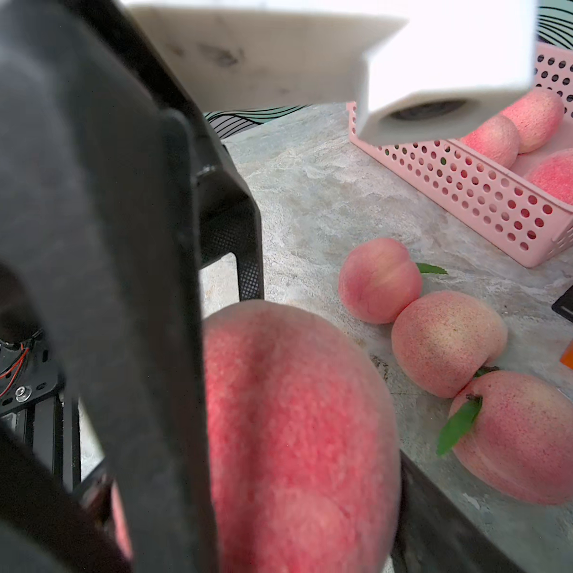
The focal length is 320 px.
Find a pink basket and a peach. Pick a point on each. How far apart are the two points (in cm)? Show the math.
Pink basket: at (531, 223), depth ≈ 30.7 cm
Peach: at (527, 448), depth ≈ 18.8 cm
Difference in the image plane ≈ 17.9 cm
Depth difference = 30.7 - 18.8 = 11.9 cm
Straight-line distance = √(difference in the image plane² + depth difference²) = √(17.9² + 11.9²) = 21.5 cm
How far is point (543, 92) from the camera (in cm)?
38.5
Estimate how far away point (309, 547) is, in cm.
6.2
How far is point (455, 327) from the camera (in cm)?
23.6
